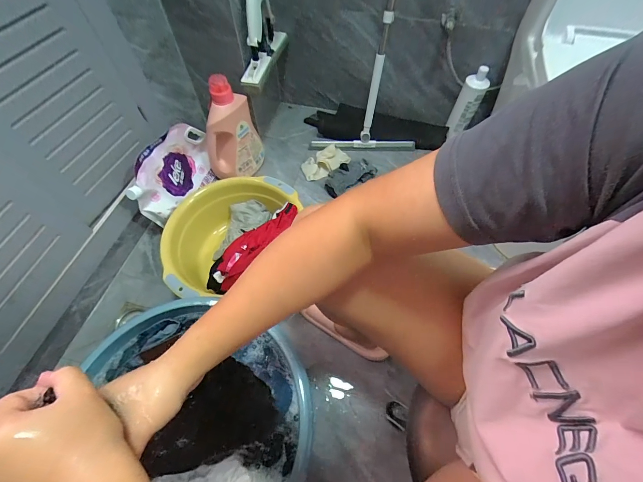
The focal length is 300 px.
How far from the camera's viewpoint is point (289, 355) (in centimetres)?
61.1

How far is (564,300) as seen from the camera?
187 mm

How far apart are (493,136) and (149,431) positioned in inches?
14.37

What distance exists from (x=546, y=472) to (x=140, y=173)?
36.10 inches

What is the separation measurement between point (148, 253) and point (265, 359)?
56.3cm

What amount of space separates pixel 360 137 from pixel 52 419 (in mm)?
1067

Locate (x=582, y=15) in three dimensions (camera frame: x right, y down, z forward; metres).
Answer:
(0.601, -0.519, 0.679)

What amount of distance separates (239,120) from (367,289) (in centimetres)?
77.0

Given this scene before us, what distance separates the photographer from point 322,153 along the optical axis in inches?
42.90

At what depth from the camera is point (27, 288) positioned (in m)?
0.646

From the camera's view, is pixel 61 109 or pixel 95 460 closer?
pixel 95 460

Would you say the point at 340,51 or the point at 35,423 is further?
the point at 340,51

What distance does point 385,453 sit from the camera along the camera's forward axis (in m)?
0.630

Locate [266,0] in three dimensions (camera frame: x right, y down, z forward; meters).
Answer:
(-0.172, -0.755, 0.925)

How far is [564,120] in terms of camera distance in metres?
0.170

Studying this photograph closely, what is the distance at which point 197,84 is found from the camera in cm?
107.2

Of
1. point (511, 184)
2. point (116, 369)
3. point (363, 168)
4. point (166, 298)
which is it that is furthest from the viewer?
point (363, 168)

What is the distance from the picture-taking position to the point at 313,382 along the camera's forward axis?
27.57 inches

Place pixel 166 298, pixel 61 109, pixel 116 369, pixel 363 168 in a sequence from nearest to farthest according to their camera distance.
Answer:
pixel 116 369, pixel 61 109, pixel 166 298, pixel 363 168

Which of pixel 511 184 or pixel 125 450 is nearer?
pixel 511 184

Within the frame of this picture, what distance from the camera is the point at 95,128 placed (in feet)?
2.442

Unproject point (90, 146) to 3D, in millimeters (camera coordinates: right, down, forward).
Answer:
(-586, -241, 747)

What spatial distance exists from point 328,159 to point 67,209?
768 mm
